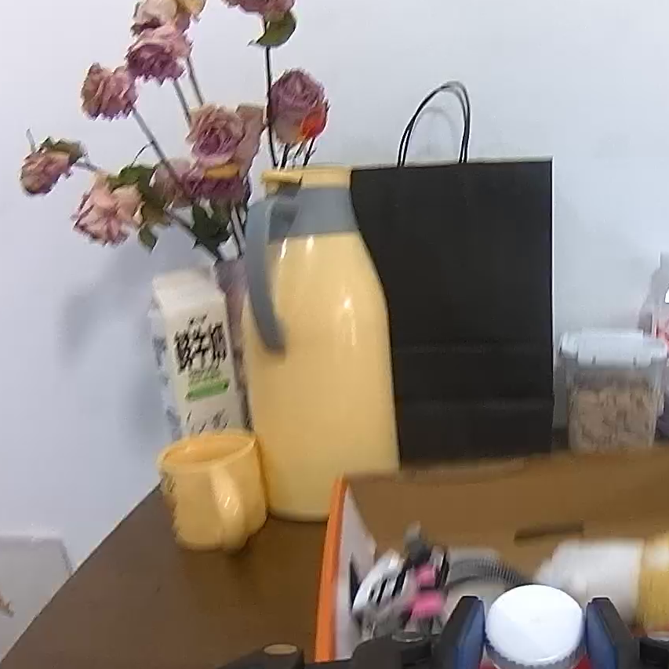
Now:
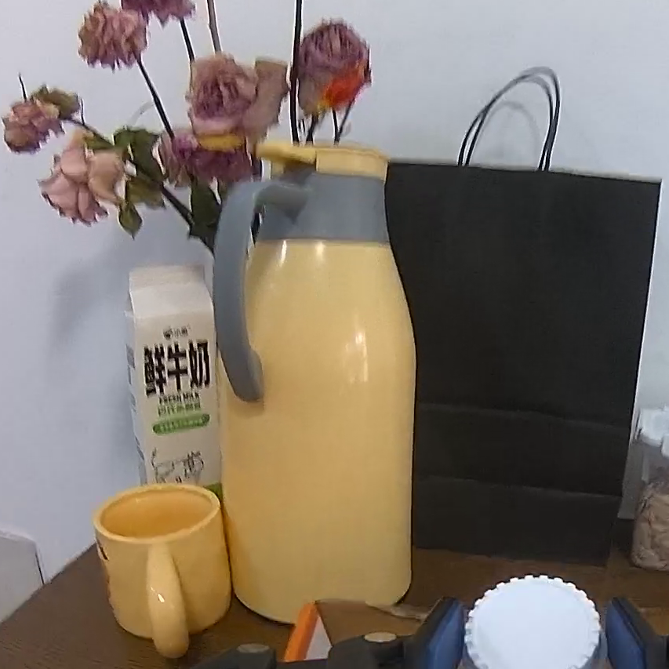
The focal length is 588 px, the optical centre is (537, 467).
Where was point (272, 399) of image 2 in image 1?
[292, 351]
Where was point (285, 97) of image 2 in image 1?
[263, 132]
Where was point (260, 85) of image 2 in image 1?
[246, 126]
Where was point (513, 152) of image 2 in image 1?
[438, 149]
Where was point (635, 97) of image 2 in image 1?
[531, 90]
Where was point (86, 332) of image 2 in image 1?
[97, 339]
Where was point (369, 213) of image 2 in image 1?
[342, 212]
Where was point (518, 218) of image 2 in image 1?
[448, 201]
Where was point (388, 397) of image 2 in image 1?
[372, 340]
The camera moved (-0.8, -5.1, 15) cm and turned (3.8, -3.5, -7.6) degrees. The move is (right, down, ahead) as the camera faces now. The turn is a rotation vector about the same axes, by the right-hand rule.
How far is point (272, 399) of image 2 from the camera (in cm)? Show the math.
Match in image 1: (292, 351)
Lens distortion: too large to triangulate
Depth by eye: about 32.0 cm
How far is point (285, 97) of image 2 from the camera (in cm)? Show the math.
Match in image 1: (263, 132)
Lens distortion: too large to triangulate
Depth by eye: about 33.7 cm
